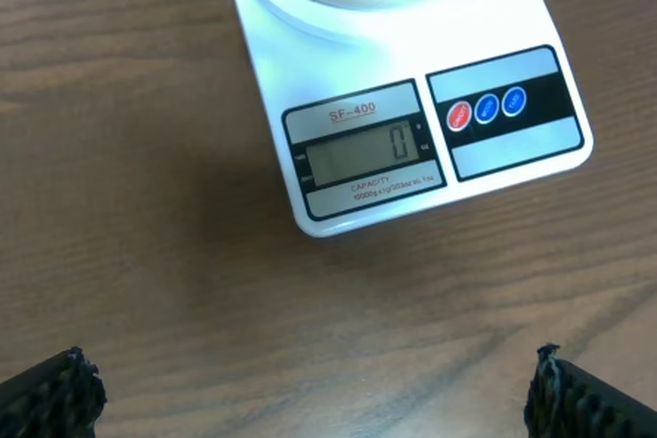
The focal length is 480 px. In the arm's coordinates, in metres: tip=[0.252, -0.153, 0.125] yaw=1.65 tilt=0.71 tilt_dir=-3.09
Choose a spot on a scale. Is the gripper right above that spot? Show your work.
Scale: pixel (424, 106)
Where the gripper would land: (308, 361)
Error right in the picture ≈ 0.054 m
Error up in the picture ≈ 0.119 m
Picture right, in the arm's axes = (cos(yaw), sin(yaw)) = (cos(1.65), sin(1.65)) = (-0.079, 0.997)
Picture up, in the arm's axes = (-sin(yaw), cos(yaw)) = (-0.997, -0.079)
Move = error right · picture right + error up · picture up = 0.054 · (-0.079, 0.997) + 0.119 · (-0.997, -0.079) = (-0.123, 0.044) m
Target = tip + move = (0.252, -0.153) + (-0.123, 0.044) = (0.129, -0.109) m
Length of the move = √((-0.123)² + 0.044²) = 0.131 m
Lined up (within 0.02 m)? 0.131 ≥ 0.02, so no
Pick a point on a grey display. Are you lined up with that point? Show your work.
Grey display: pixel (378, 149)
Where the gripper would land: (308, 361)
Error right in the picture ≈ 0.032 m
Error up in the picture ≈ 0.097 m
Picture right, in the arm's axes = (cos(yaw), sin(yaw)) = (cos(1.65), sin(1.65)) = (-0.079, 0.997)
Picture up, in the arm's axes = (-sin(yaw), cos(yaw)) = (-0.997, -0.079)
Move = error right · picture right + error up · picture up = 0.032 · (-0.079, 0.997) + 0.097 · (-0.997, -0.079) = (-0.099, 0.024) m
Target = tip + move = (0.252, -0.153) + (-0.099, 0.024) = (0.153, -0.129) m
Length of the move = √((-0.099)² + 0.024²) = 0.102 m
Lined up (within 0.02 m)? 0.102 ≥ 0.02, so no
